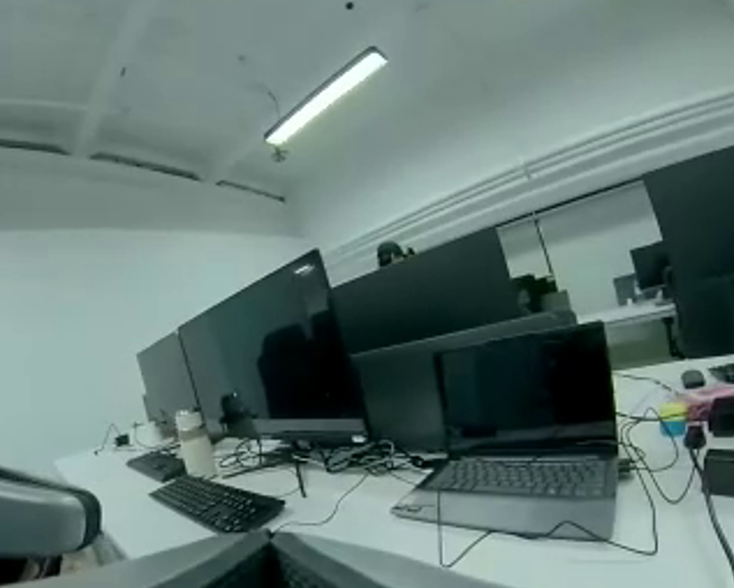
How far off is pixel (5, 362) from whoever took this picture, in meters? ~1.503 meters
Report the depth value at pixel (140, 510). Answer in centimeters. ~60.0 centimeters
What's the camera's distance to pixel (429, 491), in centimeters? ~52.9 centimeters
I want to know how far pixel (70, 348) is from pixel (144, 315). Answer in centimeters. ~68.3 centimeters
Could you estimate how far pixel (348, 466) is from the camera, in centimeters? ~73.4 centimeters
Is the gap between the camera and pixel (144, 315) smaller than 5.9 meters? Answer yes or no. Yes
